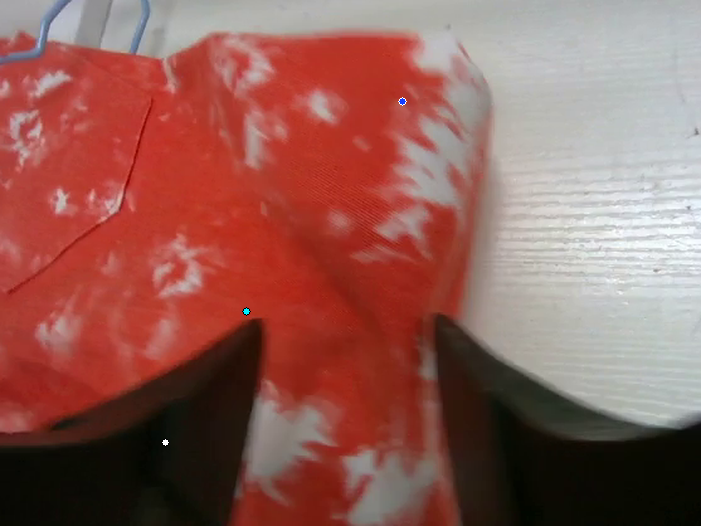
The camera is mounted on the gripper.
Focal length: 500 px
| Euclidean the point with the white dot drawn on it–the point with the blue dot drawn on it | 0.137 m |
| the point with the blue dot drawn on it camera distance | 0.173 m |
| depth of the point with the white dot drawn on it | 0.072 m |
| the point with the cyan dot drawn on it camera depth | 0.198 m |
